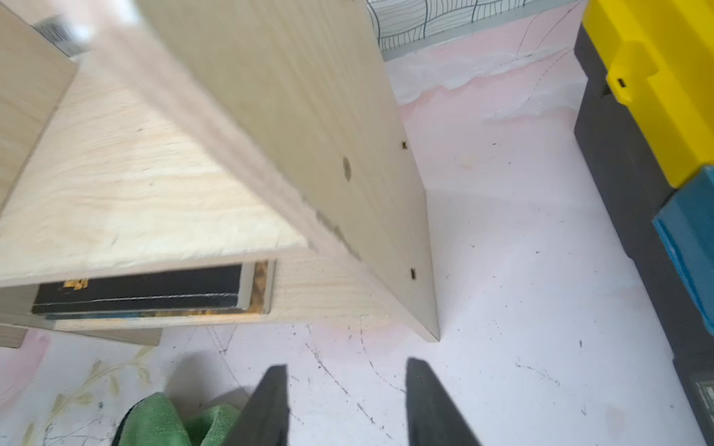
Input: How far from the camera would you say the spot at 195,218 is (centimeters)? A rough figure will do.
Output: 13cm
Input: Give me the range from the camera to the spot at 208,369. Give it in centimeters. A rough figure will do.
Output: 39cm
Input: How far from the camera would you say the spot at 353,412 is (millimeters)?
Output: 331mm
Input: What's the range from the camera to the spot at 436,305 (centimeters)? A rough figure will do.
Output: 33cm
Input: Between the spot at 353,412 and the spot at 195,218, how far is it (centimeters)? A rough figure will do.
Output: 26cm
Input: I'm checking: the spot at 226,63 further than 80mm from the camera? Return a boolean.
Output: false
